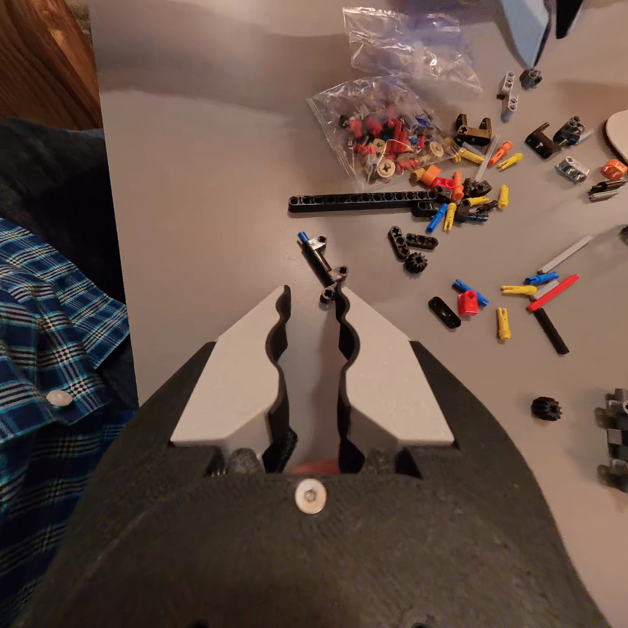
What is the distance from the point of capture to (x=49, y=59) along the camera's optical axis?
1.403 ft

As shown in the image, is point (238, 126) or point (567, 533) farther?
point (238, 126)

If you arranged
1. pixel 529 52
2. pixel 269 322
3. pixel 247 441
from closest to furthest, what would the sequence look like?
1. pixel 247 441
2. pixel 269 322
3. pixel 529 52

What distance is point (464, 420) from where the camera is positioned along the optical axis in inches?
2.66

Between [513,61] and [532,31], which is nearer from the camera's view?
[532,31]

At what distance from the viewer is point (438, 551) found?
43mm

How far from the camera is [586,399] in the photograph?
0.528 feet

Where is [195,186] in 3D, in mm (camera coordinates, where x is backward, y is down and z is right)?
(-175, -85, -79)

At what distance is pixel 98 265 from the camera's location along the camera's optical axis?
26.4 centimetres

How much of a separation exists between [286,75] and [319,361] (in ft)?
0.752

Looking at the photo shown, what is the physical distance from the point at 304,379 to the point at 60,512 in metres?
0.150

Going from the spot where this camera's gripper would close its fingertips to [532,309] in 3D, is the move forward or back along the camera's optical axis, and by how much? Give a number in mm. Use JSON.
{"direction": "forward", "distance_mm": 19}

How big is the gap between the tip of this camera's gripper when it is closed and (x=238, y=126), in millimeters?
141

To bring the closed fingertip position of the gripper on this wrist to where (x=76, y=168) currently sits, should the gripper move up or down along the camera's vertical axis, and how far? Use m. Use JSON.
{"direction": "up", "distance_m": 0.132}

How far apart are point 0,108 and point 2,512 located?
70.8 cm

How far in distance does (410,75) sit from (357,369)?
25.7 cm

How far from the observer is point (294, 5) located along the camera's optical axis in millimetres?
236

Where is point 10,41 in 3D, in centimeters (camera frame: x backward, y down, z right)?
(-39.7, -41.0, -45.7)

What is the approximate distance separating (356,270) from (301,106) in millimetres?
142

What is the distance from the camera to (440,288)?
0.566 feet

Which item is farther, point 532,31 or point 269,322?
point 532,31

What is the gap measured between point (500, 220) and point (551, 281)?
5.4 cm

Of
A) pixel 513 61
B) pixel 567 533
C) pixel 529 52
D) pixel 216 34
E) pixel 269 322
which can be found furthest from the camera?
pixel 513 61

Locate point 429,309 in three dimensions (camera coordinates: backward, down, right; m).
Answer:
(-0.168, -0.003, 0.073)

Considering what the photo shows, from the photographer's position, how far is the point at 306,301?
161 mm

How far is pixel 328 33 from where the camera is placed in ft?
0.755

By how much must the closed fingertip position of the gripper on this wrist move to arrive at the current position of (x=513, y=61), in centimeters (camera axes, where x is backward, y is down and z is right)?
(-9.3, -22.0, 18.5)
